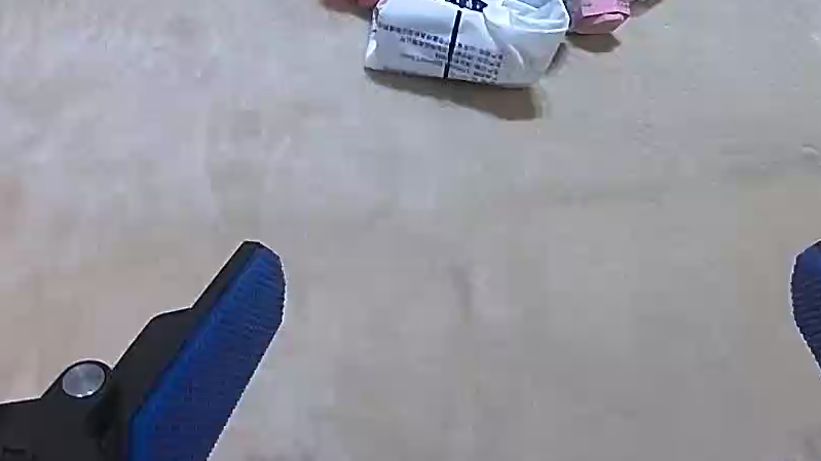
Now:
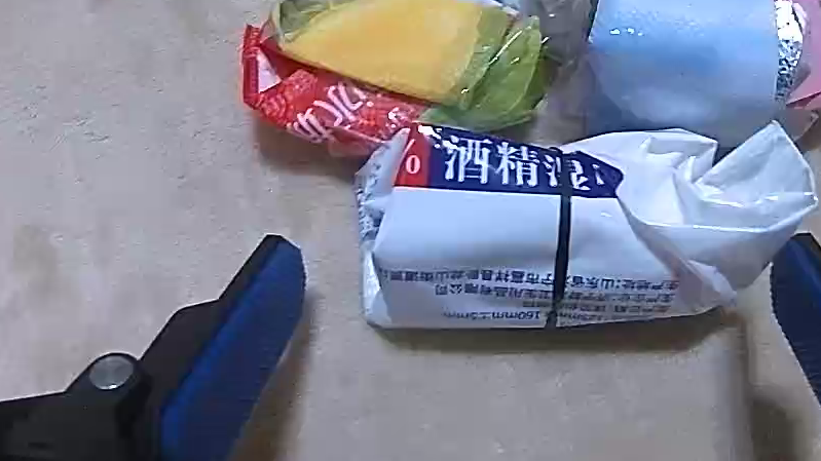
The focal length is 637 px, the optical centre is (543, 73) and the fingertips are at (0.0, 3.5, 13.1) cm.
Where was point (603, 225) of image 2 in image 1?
[473, 22]
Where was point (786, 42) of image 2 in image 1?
out of view
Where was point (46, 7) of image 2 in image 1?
out of view
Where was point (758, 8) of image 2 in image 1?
out of view
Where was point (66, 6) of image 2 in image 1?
out of view
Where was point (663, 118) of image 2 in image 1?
out of view
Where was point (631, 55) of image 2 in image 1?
out of view
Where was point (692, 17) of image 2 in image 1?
out of view
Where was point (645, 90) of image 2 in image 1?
out of view
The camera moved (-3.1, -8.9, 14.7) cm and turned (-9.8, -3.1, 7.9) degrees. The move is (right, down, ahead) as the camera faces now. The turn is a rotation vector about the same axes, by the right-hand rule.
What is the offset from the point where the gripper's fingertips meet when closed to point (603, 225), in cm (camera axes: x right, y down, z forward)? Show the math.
Same point in image 1: (473, 22)
Lens distortion: small
With the camera's turn undone = (473, 22) rotated by (9.8, 3.1, -7.9) degrees = (492, -81)
Parallax in y = -81 − 225 = -306 px
Pixels from centre = -81 − 73 = -154 px
Depth = (focal length × move down − pixels from centre × move ahead) / parallax = (637 × (-8.9) − (-154) × 14.7) / (-306) = (-5669.3 − (-2263.8)) / (-306) = -3405.5 / (-306) = 11.1 cm
Right of the camera = (x − centre x) × depth / focal length = (603 − 543) × 11.1 / 637 = 1.0 cm
Down from the camera = (y − centre y) × depth / focal length = (225 − 73) × 11.1 / 637 = 2.6 cm
From the fingertips = (right, down, depth) − fingertips = (1.0, 2.6, 11.1) − (0.0, 3.5, 13.1) = (1.0, -0.9, -2.0) cm
Is that point where the fingertips would close? maybe
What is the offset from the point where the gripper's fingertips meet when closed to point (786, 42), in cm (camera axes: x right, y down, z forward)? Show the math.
Same point in image 1: out of view, so can't triangulate
Estimated depth ≈ 12.1 cm
Right of the camera ≈ 4.9 cm
Down from the camera ≈ -0.6 cm
From the fingertips = (right, down, depth) − fingertips = (4.9, -0.6, 12.1) − (0.0, 3.5, 13.1) = (4.9, -4.1, -1.0) cm
Is that point where the fingertips would close? no
